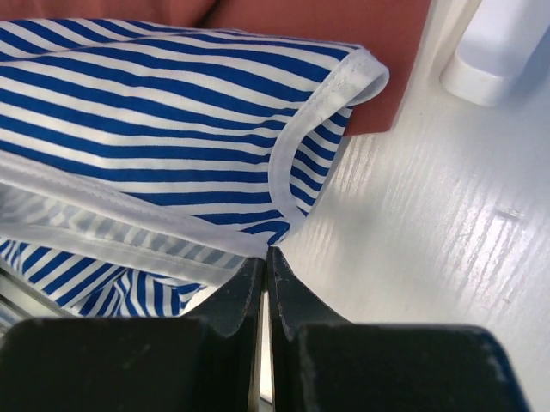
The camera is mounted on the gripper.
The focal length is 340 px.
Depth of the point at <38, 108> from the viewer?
12.7 centimetres

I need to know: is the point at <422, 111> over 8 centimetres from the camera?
yes

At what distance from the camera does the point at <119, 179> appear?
13.5 centimetres

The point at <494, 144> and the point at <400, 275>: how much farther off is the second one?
2.8 centimetres

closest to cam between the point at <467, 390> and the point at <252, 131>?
the point at <467, 390>

